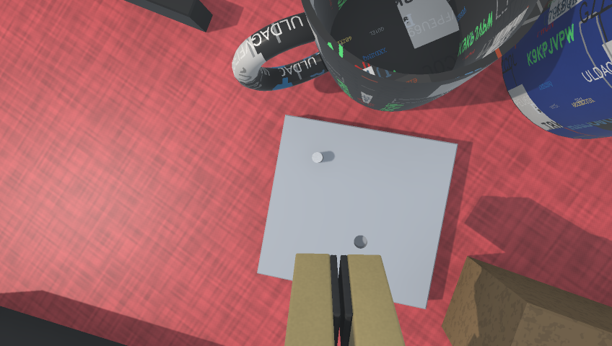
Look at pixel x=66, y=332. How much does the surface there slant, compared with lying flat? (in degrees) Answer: 90 deg.
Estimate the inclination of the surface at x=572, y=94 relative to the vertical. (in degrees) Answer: 0 deg.
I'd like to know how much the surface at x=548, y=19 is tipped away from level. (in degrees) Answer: 90 deg.
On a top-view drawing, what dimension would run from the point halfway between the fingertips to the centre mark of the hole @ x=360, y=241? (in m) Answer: 0.01m.
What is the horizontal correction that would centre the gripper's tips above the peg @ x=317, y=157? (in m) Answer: 0.04m.
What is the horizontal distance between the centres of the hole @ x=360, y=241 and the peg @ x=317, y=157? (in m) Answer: 0.04m.
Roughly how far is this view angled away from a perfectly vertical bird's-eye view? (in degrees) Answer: 6 deg.
